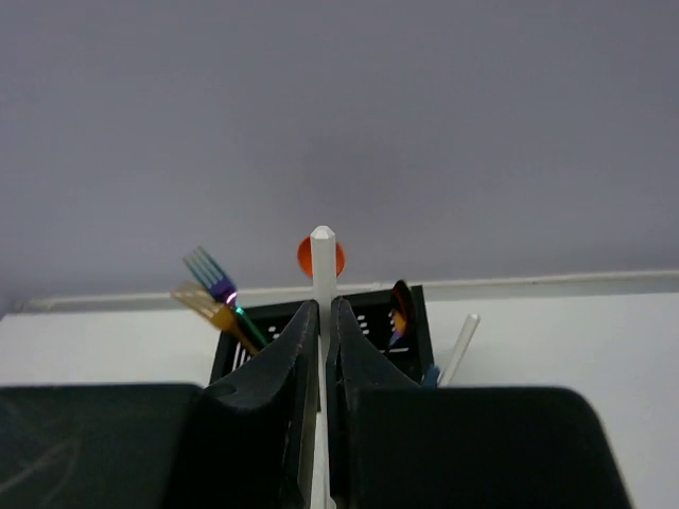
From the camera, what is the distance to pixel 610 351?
0.427 m

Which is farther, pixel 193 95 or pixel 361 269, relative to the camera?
pixel 361 269

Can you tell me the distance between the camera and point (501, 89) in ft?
1.162

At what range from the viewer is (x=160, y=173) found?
465 mm

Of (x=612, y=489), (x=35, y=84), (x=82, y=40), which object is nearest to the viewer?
(x=612, y=489)

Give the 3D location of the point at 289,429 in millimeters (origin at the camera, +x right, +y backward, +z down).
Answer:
(-10, -83, 34)

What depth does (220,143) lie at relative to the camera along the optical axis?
42.7 centimetres

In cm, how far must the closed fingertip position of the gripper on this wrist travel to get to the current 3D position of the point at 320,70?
27.6

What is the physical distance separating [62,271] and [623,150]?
29.00 inches

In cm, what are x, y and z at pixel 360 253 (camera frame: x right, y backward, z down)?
(2.4, -53.2, -0.5)

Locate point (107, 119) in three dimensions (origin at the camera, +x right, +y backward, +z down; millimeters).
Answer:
(-234, -415, -138)

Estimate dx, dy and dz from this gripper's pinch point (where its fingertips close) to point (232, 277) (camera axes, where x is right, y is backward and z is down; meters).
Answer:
(-0.149, -0.447, 0.009)

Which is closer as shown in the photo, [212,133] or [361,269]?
[212,133]

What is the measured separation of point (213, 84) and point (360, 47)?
13.6cm

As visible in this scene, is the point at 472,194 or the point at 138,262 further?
the point at 138,262

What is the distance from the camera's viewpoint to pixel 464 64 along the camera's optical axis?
0.341 m

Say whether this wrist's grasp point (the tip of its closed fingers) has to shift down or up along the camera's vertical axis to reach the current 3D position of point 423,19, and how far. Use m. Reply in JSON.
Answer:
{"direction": "up", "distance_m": 0.202}

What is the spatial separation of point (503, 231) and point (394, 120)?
0.188 metres

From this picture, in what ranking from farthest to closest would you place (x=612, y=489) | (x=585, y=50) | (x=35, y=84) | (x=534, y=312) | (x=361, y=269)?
(x=361, y=269) → (x=534, y=312) → (x=35, y=84) → (x=585, y=50) → (x=612, y=489)

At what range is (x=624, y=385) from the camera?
40.2 cm

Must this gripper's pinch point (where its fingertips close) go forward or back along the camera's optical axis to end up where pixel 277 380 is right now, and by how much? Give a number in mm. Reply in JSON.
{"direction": "back", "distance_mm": 68}

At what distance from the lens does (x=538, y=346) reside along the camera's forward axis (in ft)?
1.471

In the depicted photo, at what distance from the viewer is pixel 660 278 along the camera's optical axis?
0.478 metres

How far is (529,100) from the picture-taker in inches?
14.12

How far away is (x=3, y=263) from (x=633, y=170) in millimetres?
827

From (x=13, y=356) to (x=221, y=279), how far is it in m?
0.448
